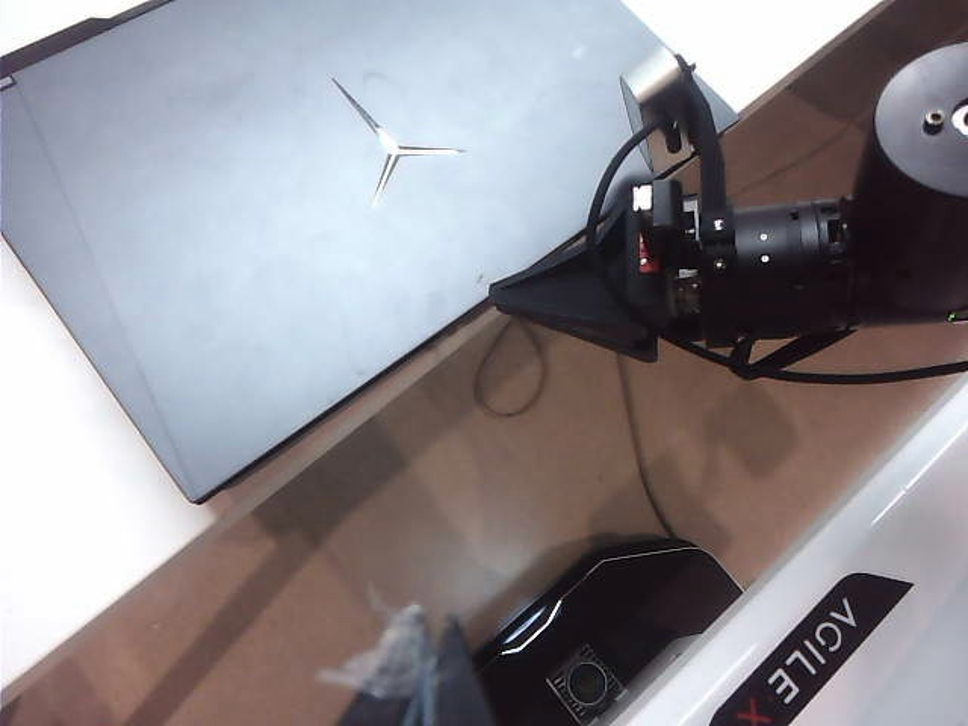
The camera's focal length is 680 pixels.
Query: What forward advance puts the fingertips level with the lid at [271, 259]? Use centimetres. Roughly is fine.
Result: approximately 26 centimetres
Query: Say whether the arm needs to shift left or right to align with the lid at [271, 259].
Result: left
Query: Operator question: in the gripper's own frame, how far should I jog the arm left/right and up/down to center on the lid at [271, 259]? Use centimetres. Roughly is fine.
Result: 11 centimetres left, then 4 centimetres down
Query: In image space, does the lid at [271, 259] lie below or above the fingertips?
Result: above
